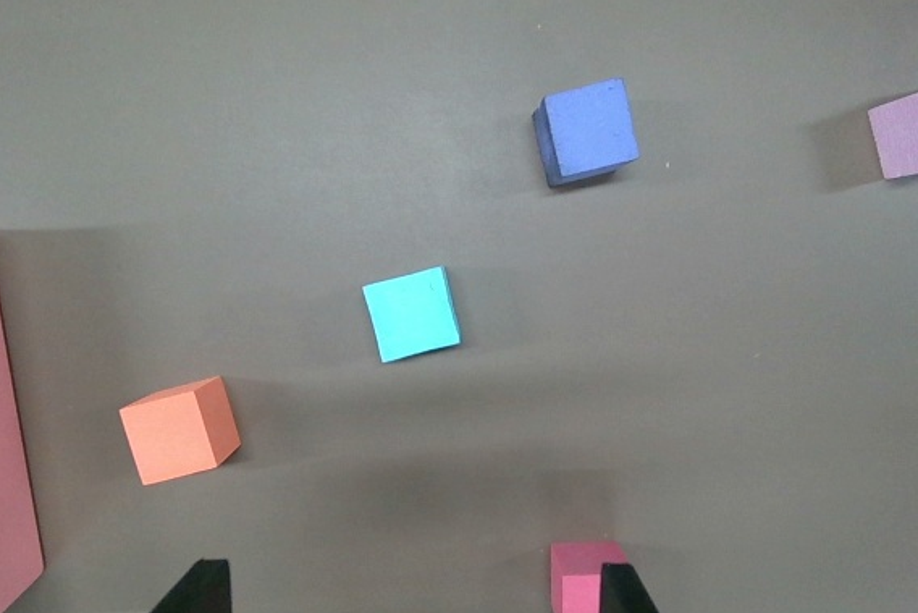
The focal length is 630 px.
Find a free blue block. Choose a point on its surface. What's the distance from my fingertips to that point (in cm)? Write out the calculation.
Where the fingertips would meet: pixel (418, 577), depth ≈ 16.4 cm
Free blue block: pixel (584, 123), depth ≈ 45.2 cm
Forward = object depth - fingertip depth = 45.2 - 16.4 = 28.8 cm
Right of the fingertips ≈ 10.2 cm
Down from the fingertips ≈ -21.9 cm
Total distance = √(forward² + right² + down²) = √(28.8² + 10.2² + (-21.9)²) = 37.6 cm
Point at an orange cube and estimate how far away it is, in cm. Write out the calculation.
Location: (181, 429)
Edge pixels: (130, 445), (231, 417)
Span in the image = √((231 - 130)² + (445 - 417)²) = 105 px
Actual span ≈ 7.9 cm
Depth = focal length · actual span / span in the image = 630 · 7.9 / 105 = 47.4 cm
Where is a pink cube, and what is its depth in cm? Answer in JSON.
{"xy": [576, 563], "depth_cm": 52.0}
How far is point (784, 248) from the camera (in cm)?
52.5
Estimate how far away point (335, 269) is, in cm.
52.3
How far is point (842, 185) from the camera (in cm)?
51.9
